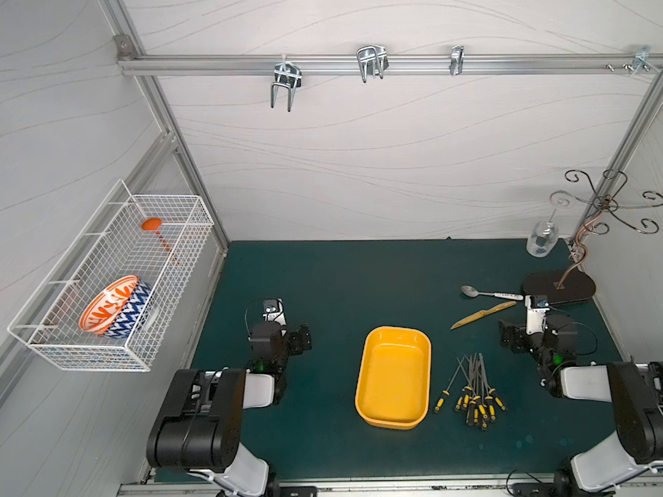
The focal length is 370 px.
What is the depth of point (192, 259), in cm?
75.0
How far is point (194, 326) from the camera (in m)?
1.090
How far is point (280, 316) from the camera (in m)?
0.819
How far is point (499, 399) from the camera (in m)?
0.883
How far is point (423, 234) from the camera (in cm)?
124.4
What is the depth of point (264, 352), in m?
0.733
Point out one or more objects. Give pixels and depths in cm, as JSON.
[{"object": "spoon with white cartoon handle", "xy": [465, 290], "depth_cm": 109.5}]
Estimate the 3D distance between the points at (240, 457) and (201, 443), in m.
0.133
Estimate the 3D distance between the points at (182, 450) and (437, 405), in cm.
57.4
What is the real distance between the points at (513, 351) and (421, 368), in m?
0.226
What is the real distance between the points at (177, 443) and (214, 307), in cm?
68.4
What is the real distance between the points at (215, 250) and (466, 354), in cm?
87.1
